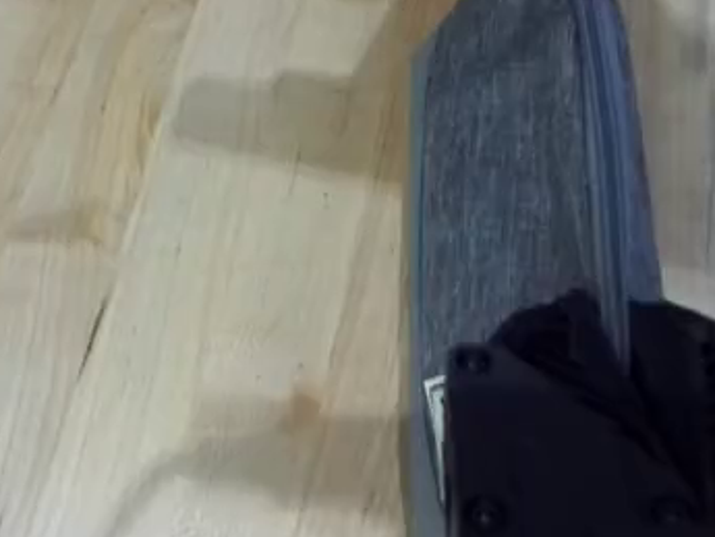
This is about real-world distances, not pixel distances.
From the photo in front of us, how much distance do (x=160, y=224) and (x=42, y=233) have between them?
0.046 m

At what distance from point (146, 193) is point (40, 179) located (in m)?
0.044

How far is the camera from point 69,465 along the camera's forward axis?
0.919 ft

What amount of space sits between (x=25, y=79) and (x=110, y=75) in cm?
3.6

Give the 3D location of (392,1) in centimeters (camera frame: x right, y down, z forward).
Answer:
(1.6, -12.0, 33.6)

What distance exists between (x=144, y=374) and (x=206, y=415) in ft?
0.094

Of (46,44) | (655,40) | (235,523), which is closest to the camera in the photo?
(235,523)

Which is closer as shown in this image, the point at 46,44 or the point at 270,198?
the point at 270,198

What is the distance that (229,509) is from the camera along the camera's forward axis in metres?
0.271

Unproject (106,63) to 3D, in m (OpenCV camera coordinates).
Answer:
(-0.107, -0.088, 0.336)

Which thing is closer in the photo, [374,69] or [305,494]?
[305,494]

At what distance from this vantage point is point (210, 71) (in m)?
0.331

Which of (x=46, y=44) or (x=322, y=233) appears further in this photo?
(x=46, y=44)

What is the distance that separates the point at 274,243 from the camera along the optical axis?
30.2cm

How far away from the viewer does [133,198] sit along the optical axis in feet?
1.028

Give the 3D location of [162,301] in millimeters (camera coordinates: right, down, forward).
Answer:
(-74, 13, 298)

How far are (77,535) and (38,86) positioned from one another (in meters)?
0.185

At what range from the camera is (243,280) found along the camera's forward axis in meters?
0.298

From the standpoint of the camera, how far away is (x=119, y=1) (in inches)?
13.63

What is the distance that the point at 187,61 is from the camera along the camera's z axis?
333 mm

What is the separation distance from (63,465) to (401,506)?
121mm

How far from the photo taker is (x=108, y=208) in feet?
1.027

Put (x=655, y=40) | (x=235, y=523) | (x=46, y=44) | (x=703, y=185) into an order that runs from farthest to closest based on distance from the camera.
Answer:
1. (x=46, y=44)
2. (x=655, y=40)
3. (x=703, y=185)
4. (x=235, y=523)
